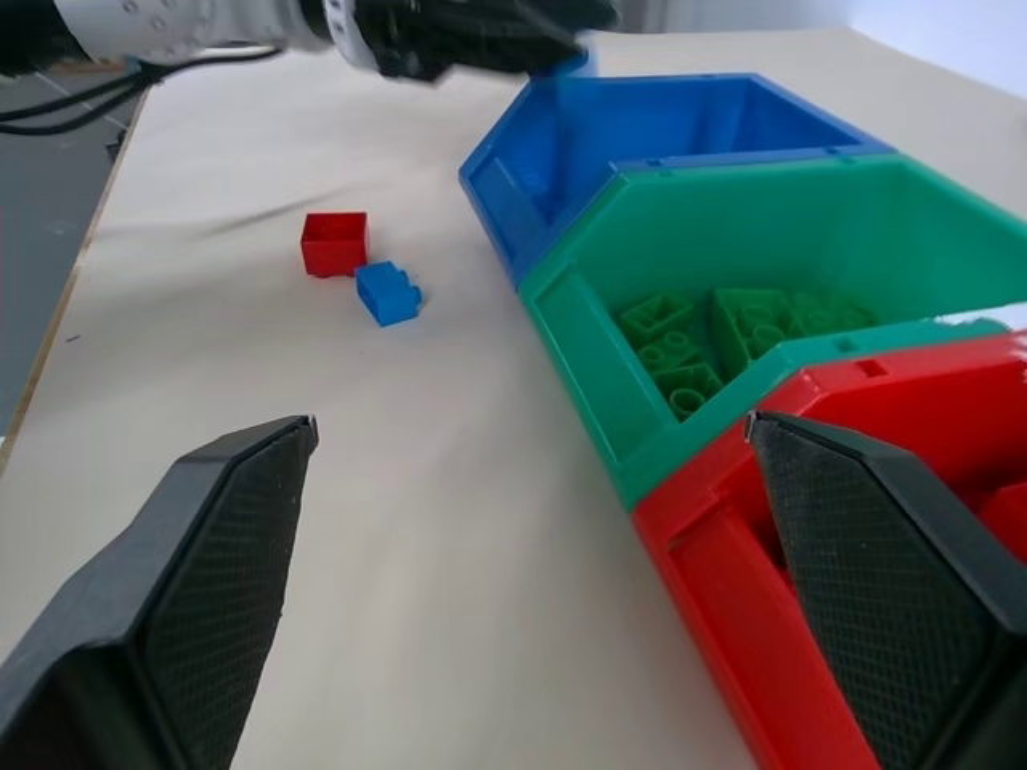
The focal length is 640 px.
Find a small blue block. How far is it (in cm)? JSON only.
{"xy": [387, 289], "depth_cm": 30.0}
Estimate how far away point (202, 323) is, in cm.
30.0
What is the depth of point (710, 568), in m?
0.170
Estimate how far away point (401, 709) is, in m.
0.173
